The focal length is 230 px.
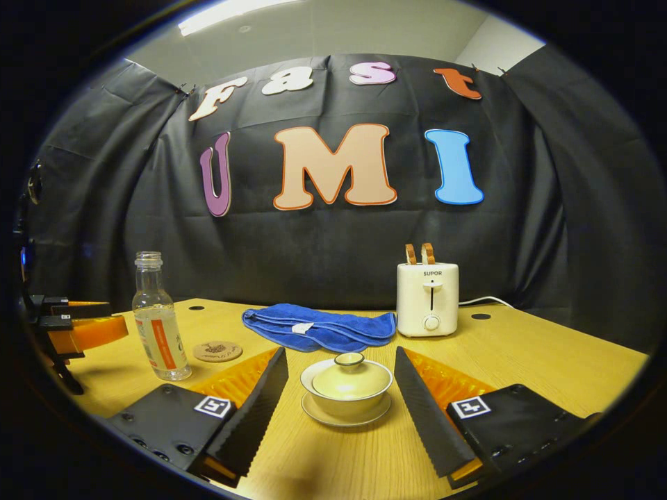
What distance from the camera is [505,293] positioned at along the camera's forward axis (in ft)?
1.879

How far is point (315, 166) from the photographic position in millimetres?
632

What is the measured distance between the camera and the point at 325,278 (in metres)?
0.681

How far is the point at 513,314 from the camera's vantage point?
18.10 inches

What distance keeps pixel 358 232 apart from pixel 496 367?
52.9cm

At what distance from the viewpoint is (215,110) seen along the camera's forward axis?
26.30 inches

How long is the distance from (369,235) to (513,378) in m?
0.550

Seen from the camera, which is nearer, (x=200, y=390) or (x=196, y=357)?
(x=200, y=390)

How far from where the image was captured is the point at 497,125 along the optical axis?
21.88 inches

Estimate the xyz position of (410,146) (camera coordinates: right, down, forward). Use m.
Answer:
(0.245, -0.384, 0.625)

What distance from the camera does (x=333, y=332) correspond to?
41.8 centimetres

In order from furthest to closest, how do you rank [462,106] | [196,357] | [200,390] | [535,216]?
[462,106], [535,216], [196,357], [200,390]

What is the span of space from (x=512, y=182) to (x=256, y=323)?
916 millimetres

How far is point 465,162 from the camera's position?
594 millimetres

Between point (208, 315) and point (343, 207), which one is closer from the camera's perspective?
point (208, 315)

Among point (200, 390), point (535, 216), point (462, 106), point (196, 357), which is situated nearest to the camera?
point (200, 390)

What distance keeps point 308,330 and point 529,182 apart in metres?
0.863

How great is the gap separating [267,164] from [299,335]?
583 millimetres

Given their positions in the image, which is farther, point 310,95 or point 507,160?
point 310,95

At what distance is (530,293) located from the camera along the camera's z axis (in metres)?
0.532

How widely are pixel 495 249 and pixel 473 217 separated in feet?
0.458

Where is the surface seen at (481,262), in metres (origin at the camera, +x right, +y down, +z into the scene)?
(0.463, 0.044, 0.590)

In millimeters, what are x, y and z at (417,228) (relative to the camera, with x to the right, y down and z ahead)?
(252, -74, 636)
